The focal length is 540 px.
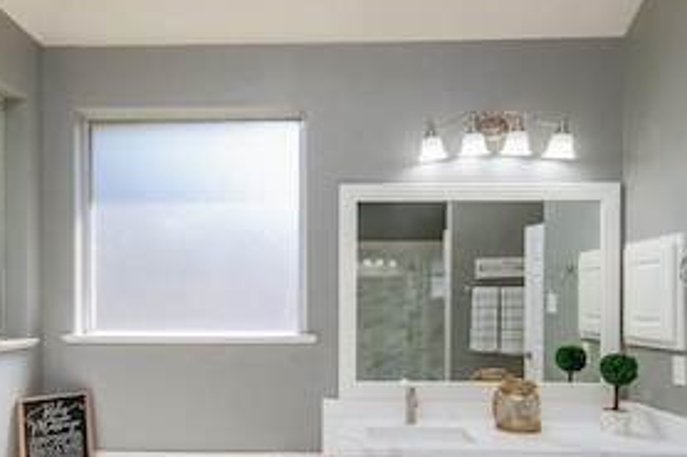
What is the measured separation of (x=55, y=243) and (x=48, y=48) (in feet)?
2.91

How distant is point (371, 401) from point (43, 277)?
1606mm

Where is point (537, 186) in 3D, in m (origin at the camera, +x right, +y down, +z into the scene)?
(0.85, -0.16, 2.54)

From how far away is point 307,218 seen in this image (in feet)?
8.15

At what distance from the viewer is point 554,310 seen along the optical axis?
2.52 metres

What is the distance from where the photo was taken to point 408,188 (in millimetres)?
2502

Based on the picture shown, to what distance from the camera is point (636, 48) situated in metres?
2.57

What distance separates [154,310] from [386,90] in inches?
58.1

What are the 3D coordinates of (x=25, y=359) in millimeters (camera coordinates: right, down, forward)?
(-1402, 586, 2218)

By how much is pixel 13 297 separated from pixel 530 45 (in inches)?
100

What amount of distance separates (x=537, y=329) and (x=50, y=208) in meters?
2.29

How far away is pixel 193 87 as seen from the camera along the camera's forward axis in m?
2.53

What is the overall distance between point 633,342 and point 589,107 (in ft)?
3.47

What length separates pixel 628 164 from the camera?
8.38 feet

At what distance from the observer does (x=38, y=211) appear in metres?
2.39

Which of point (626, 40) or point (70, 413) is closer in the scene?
point (70, 413)

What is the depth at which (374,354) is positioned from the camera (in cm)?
243

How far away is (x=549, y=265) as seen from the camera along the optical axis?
2.53 metres

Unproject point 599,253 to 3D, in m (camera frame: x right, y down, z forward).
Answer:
(1.13, 0.14, 2.53)
